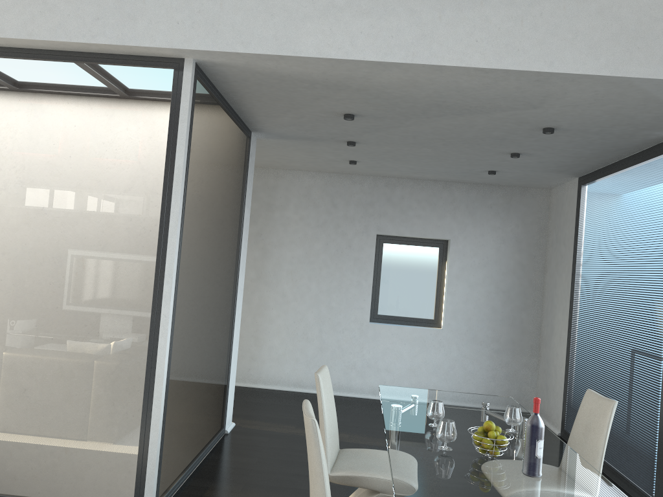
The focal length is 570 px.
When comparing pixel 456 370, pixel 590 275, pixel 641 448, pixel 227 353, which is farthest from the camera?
pixel 456 370

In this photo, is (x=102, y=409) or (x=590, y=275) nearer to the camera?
(x=102, y=409)

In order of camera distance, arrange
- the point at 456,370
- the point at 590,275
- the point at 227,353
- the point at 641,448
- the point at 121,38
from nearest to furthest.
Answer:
the point at 121,38 < the point at 641,448 < the point at 227,353 < the point at 590,275 < the point at 456,370

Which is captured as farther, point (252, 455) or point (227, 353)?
point (227, 353)

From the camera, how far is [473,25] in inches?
124

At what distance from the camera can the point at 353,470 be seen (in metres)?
3.05

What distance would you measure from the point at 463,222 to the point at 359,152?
1963 millimetres

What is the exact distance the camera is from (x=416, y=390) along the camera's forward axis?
4.01 m

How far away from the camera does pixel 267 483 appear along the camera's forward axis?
4.02 meters

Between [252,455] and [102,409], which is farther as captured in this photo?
[252,455]

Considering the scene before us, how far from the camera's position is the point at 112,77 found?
340 cm

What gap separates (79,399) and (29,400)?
30 centimetres

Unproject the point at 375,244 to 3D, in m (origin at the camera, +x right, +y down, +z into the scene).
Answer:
(0.53, -0.04, 7.02)

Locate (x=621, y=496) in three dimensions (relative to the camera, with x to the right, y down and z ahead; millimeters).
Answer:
(1150, 983, 2279)

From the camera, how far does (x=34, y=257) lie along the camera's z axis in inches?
133

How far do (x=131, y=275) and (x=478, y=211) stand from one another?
4710 mm

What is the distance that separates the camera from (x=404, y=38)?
316cm

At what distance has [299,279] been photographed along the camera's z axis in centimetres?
706

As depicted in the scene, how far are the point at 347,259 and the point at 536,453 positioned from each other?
15.5ft

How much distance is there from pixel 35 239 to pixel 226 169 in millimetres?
1494

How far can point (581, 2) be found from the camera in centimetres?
312

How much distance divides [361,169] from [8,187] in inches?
158

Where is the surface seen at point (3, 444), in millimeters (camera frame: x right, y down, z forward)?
(-1919, 1146, 3360)
